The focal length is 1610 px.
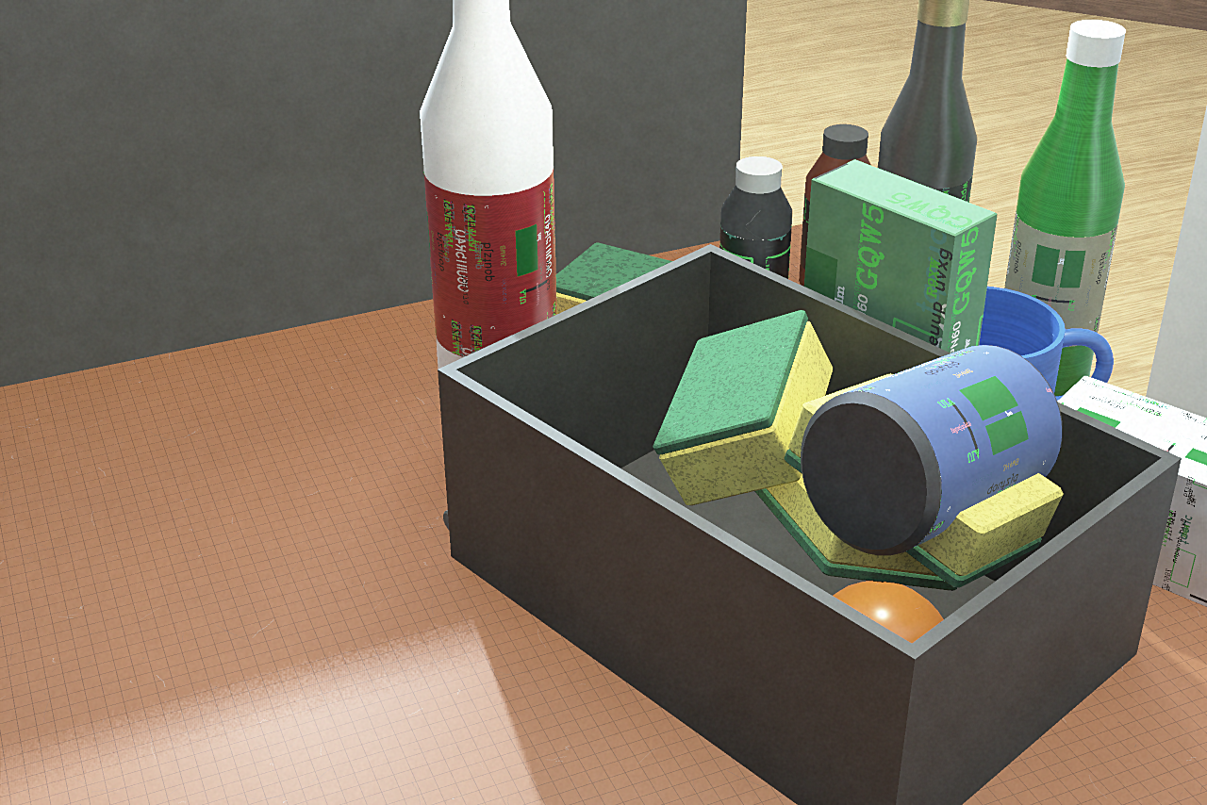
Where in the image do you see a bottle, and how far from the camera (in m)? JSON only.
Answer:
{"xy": [1073, 196], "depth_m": 0.930}

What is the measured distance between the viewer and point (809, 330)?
830mm

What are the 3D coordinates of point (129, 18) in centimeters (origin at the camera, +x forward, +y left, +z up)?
(118.3, 34.9, 28.3)

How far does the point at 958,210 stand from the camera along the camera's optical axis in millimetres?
830

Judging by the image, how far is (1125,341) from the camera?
7.669 feet

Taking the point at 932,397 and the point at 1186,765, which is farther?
the point at 1186,765

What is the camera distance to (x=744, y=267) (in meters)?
0.903

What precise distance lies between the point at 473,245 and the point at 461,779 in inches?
12.89

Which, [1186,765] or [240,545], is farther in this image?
[240,545]

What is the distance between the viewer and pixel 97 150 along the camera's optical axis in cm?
122.3

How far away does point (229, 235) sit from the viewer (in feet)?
4.267

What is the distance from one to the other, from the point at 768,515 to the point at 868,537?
200mm

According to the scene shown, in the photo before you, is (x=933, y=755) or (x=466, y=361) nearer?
(x=933, y=755)

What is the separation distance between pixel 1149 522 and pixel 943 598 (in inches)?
5.10

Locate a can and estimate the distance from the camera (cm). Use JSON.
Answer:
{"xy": [928, 446], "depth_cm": 67.5}

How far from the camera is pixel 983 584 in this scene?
2.786ft

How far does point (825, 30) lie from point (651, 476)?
2.686m

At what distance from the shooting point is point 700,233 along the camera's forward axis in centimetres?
148.5

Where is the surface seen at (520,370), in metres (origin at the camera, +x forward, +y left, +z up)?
(0.846, 0.043, 0.017)
